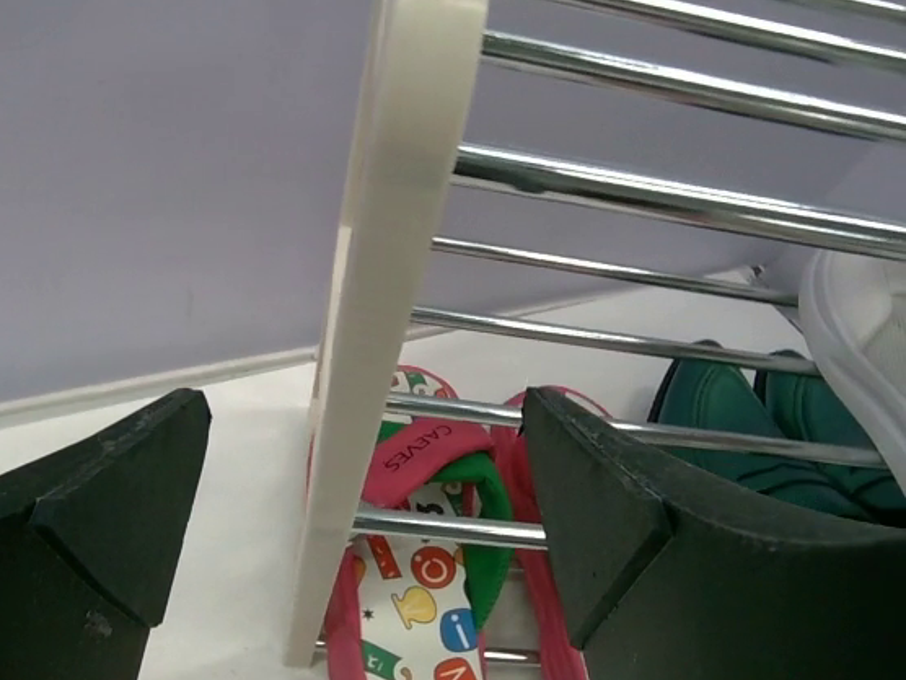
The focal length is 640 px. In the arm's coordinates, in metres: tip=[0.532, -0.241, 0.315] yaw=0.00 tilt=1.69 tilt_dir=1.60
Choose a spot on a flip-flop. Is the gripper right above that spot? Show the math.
Flip-flop: pixel (411, 600)
Where the gripper would land: below the picture
Error right in the picture ≈ 0.060 m
Error up in the picture ≈ 0.050 m
Picture right, in the arm's axes = (cos(yaw), sin(yaw)) = (cos(0.00), sin(0.00)) = (1.000, 0.000)
Picture up, in the arm's axes = (-sin(yaw), cos(yaw)) = (0.000, 1.000)
Move = error right · picture right + error up · picture up = 0.060 · (1.000, 0.000) + 0.050 · (0.000, 1.000) = (0.060, 0.050) m
Goal = tip + move = (0.532, -0.241) + (0.060, 0.050) = (0.592, -0.191) m
Length of the move = √(0.060² + 0.050²) = 0.078 m
Lined up (within 0.02 m)? 0.078 ≥ 0.02, so no
